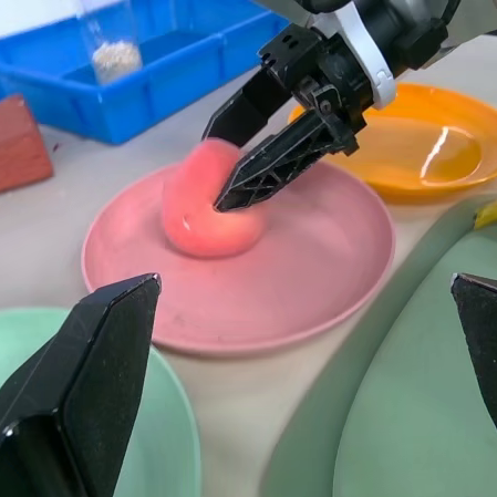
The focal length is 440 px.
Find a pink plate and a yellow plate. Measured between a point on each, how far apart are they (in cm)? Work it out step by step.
Pink plate: pixel (338, 272), depth ≈ 26.7 cm
Yellow plate: pixel (437, 143), depth ≈ 39.4 cm
Gap in the image plane ≈ 16.0 cm
Depth gap = 39.4 − 26.7 = 12.7 cm
Total distance = √(gap in the image plane² + depth gap²) = √(16.0² + 12.7²) = 20.4 cm
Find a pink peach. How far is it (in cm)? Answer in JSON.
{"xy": [206, 200], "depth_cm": 26.8}
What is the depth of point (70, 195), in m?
0.371
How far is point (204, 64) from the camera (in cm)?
47.3
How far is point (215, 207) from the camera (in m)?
0.266
